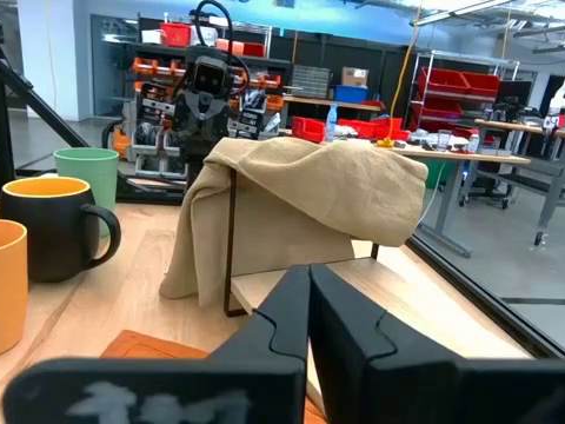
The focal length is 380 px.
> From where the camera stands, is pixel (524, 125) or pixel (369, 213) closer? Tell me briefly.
Pixel (369, 213).
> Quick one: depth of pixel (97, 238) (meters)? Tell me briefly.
Around 0.438 m.
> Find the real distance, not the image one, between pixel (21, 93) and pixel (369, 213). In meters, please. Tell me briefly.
It's about 0.603 m.
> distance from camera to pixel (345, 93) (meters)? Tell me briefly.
I'd estimate 4.374 m.
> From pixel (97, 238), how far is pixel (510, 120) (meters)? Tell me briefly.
Around 4.252 m, point to point.
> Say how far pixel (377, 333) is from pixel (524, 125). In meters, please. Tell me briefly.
My estimate is 4.017 m.
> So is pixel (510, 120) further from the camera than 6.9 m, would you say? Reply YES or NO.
NO
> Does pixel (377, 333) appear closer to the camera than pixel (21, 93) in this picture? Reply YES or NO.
YES
